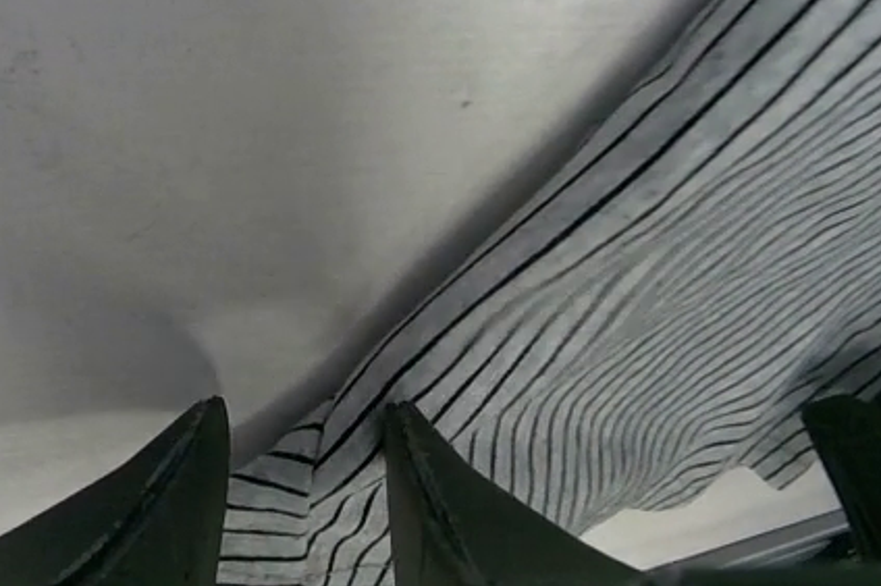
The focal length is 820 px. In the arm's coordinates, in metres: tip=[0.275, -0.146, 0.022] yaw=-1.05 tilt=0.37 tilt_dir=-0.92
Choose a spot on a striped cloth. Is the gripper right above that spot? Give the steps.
Striped cloth: pixel (759, 240)
Spot straight below the gripper: (294, 379)
Gap right in the picture: about 0.099 m
Gap up in the picture: about 0.009 m
Picture right, in the arm's axes = (cos(yaw), sin(yaw)) = (cos(-1.05), sin(-1.05)) = (0.498, -0.867)
Picture up, in the arm's axes = (-sin(yaw), cos(yaw)) = (0.867, 0.498)
Move = gap right * picture right + gap up * picture up = 0.099 * (0.498, -0.867) + 0.009 * (0.867, 0.498) = (0.057, -0.081) m
New position = tip + move = (0.275, -0.146) + (0.057, -0.081) = (0.332, -0.227) m
Distance to move = sqrt(0.057^2 + (-0.081)^2) = 0.099 m
Lined up (within 0.02 m)? 0.099 >= 0.02, so no
